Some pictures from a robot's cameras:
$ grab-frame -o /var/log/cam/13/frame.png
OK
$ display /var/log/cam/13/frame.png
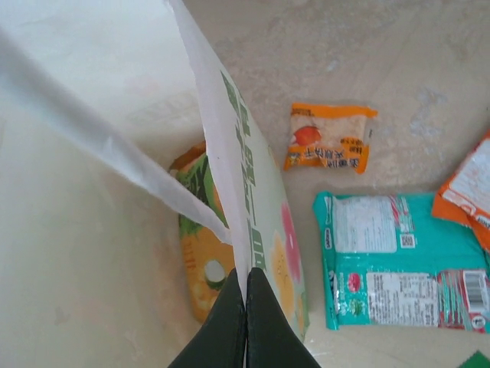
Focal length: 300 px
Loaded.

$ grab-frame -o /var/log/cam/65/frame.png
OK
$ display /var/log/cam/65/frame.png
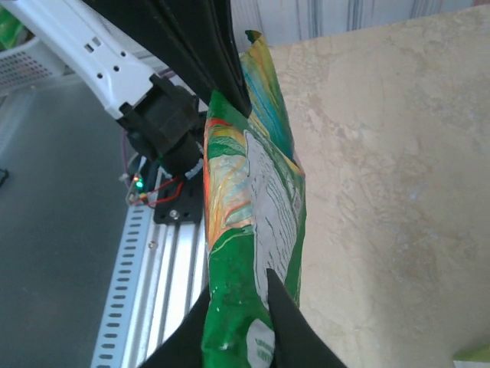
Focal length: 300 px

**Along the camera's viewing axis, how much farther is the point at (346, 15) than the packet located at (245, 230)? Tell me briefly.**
The point at (346, 15) sits 50.0 cm further back.

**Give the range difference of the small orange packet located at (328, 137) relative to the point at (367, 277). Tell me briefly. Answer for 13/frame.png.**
4.5 cm behind.

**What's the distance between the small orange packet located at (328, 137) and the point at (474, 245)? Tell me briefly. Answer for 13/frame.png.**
That's roughly 16.9 cm.

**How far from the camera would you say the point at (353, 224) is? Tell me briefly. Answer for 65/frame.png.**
Around 35.9 cm.

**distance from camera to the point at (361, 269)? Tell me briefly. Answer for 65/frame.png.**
33.2 cm or so.

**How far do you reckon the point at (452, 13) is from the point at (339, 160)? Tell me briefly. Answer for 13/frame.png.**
~21.2 cm

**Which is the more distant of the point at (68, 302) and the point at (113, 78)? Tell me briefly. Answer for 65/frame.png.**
The point at (68, 302) is deeper.

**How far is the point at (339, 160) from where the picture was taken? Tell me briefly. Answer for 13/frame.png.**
Depth: 31.9 cm.

